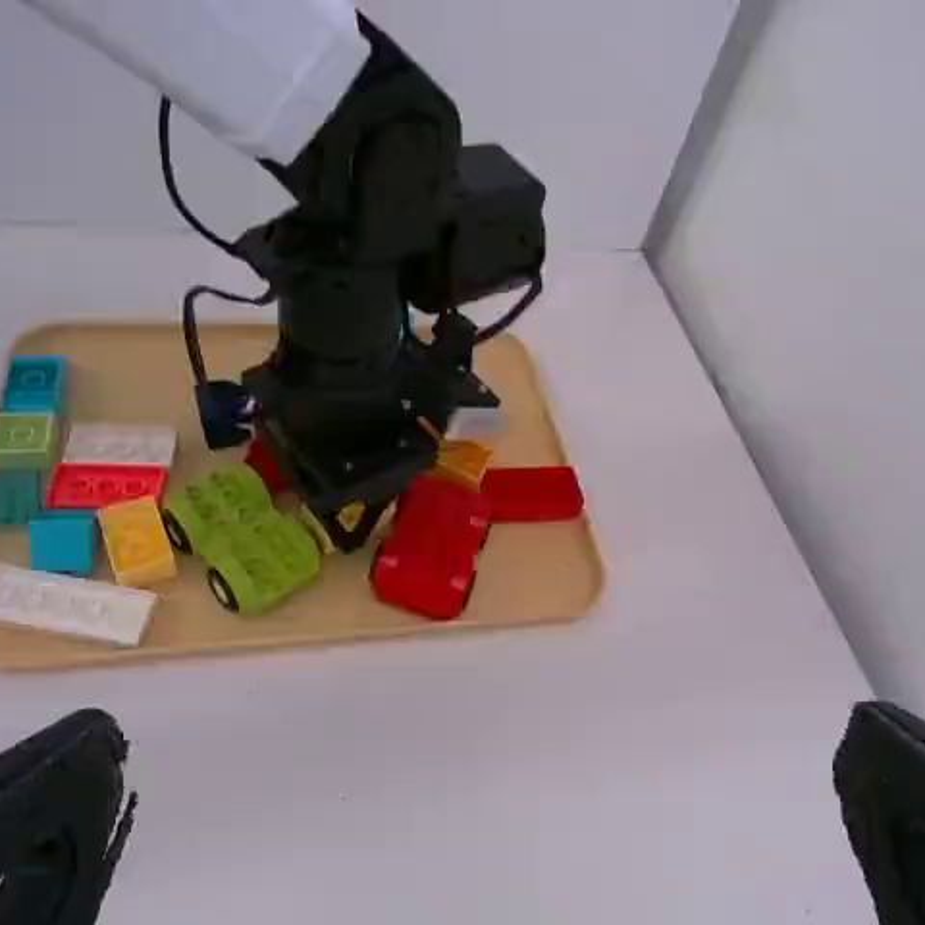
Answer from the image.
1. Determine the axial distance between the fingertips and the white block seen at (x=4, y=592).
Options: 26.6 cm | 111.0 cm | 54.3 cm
26.6 cm
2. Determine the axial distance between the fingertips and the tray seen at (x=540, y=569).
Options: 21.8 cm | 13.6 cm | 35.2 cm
35.2 cm
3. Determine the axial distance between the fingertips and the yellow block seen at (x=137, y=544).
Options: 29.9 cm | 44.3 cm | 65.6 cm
29.9 cm
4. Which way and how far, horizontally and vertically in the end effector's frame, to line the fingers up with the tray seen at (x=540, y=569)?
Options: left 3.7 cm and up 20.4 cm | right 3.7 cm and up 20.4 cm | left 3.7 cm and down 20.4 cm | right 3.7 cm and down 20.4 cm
right 3.7 cm and down 20.4 cm
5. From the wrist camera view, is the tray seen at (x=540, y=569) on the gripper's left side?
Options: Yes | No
No
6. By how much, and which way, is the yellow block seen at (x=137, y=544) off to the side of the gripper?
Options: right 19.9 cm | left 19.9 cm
left 19.9 cm
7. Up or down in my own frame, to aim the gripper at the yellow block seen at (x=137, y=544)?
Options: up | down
down
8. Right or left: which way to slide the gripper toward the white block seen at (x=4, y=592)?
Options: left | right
left
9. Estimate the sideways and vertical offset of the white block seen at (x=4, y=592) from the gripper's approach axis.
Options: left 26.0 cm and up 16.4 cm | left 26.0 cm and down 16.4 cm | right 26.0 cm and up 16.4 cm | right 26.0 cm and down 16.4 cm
left 26.0 cm and down 16.4 cm
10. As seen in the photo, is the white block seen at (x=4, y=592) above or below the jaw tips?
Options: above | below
above
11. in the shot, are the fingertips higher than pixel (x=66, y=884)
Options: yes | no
yes
